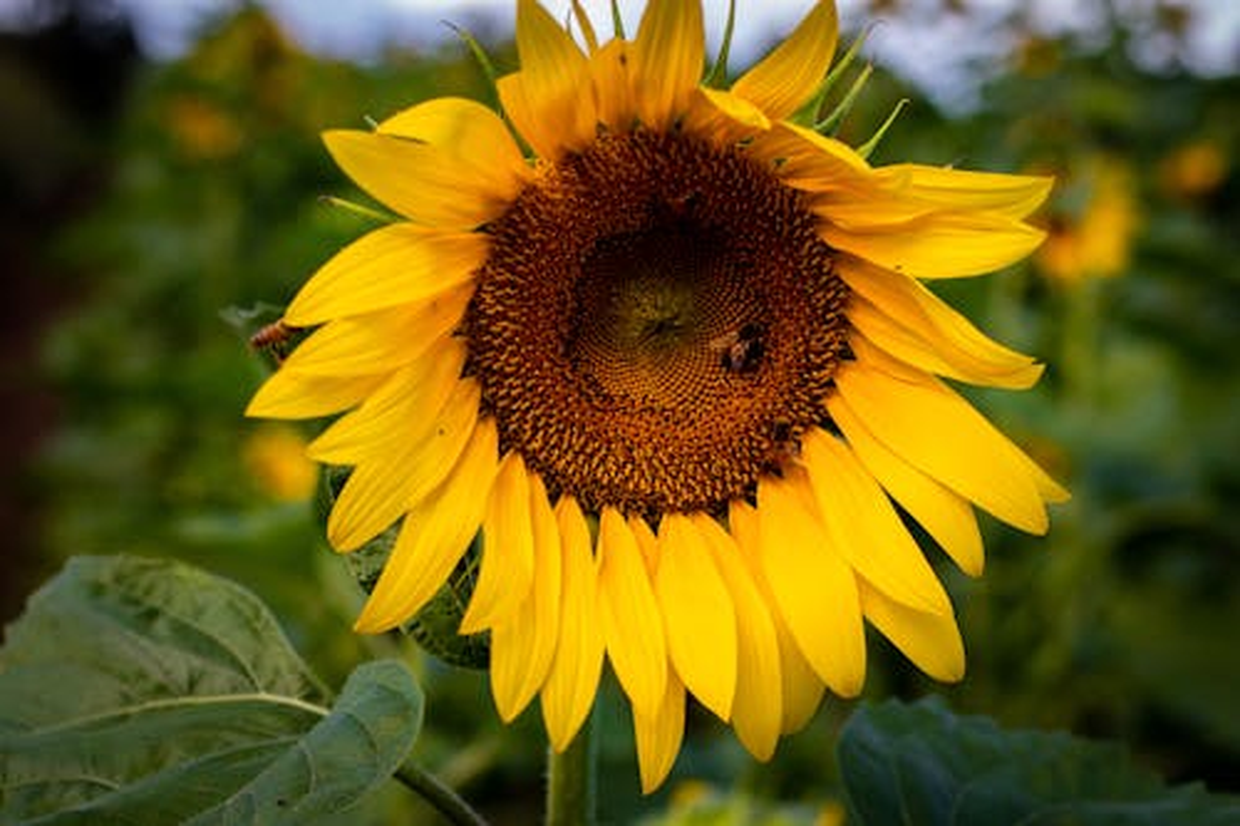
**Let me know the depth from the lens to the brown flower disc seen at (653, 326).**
70.4 cm

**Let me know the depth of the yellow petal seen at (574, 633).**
59.1 cm

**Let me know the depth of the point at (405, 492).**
58.5 cm

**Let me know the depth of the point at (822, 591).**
59.6 cm

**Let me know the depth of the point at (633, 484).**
64.6 cm

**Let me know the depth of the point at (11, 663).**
61.7 cm

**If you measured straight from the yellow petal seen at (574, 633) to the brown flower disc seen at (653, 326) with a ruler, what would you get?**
14.4 cm

